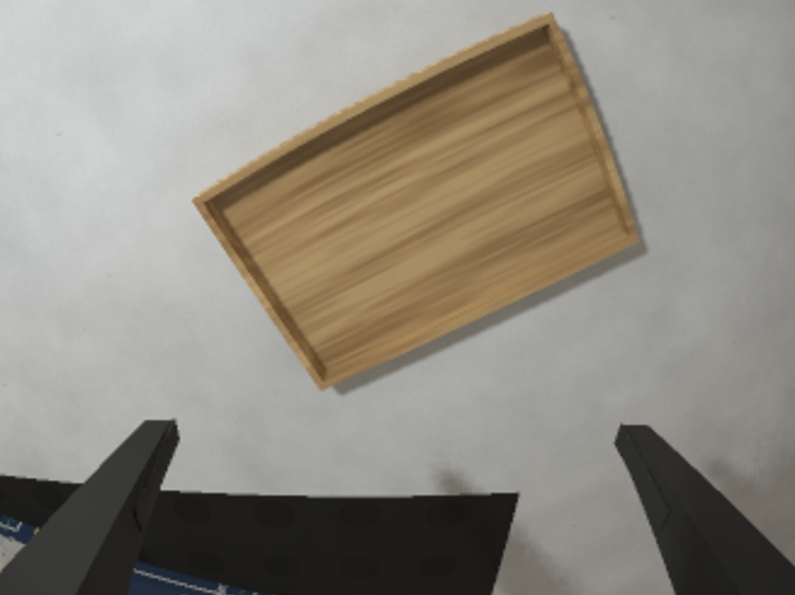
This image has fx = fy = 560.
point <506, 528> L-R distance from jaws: Right: 0.07 meters.
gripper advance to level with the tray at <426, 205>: 0.11 meters.
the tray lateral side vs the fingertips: Right.
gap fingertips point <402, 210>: 0.11 meters.
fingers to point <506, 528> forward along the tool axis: 0.11 meters.
